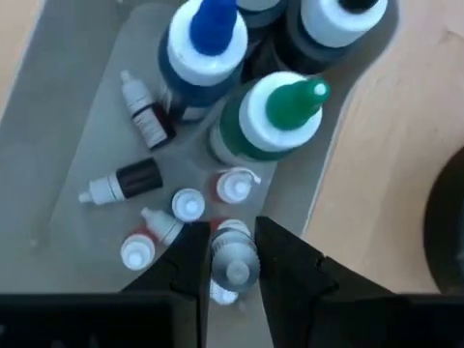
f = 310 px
Input: I'm about to grab the small bottle at <134, 180>. How wide is it?
Output: 1.6 centimeters
Input: dist the blue bottle at <203, 44> to the tiny bottle at <188, 199>?
Output: 8.1 centimeters
Input: What distance separates the blue bottle at <203, 44> from the camera?
Output: 10.1 centimeters
Input: Measure the small bottle at <134, 180> for me, longest side.
Output: 5.0 centimeters
Input: Camera-to-tiny bottle at <188, 199> range?
Output: 16.0 centimeters
